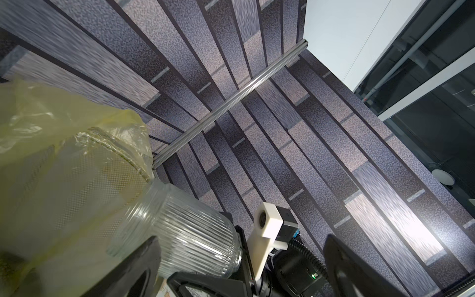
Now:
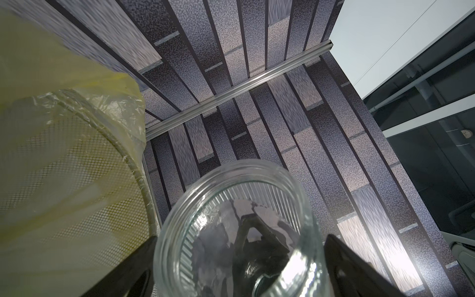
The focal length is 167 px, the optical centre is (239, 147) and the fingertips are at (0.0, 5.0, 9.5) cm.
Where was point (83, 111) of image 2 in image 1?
[106, 141]
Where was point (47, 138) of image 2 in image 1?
[85, 165]
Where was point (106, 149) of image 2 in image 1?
[125, 166]
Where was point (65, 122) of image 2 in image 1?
[95, 151]
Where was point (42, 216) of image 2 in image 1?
[88, 224]
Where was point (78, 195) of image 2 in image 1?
[110, 204]
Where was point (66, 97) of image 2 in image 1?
[94, 134]
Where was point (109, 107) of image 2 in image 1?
[122, 135]
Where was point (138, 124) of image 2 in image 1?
[145, 144]
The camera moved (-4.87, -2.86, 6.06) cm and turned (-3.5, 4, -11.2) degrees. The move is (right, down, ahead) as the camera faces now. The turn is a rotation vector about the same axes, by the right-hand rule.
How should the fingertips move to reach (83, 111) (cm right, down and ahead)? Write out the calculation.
Match in image 1: (106, 141)
Lens distortion: small, but non-square pixels can throw off triangulation
Depth ≈ 17.1 cm
Right of the camera ≈ -16.0 cm
Down from the camera ≈ -3.5 cm
Offset = (right, down, depth) - fingertips = (-16.0, -3.5, 17.1) - (0.0, 5.0, 9.5) = (-16.0, -8.5, 7.6) cm
If I closed now, would that point be between the fingertips? no
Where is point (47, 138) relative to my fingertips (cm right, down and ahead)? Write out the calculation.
Match in image 1: (85, 165)
Lens distortion: small, but non-square pixels can throw off triangulation
Depth ≈ 17.4 cm
Right of the camera = (x - centre x) * depth / focal length = (47 - 239) * 17.4 / 167 = -20.0 cm
Down from the camera = (y - centre y) * depth / focal length = (138 - 147) * 17.4 / 167 = -0.9 cm
Offset = (right, down, depth) - fingertips = (-20.0, -0.9, 17.4) - (0.0, 5.0, 9.5) = (-20.0, -5.9, 7.9) cm
If I closed now, would that point be between the fingertips? no
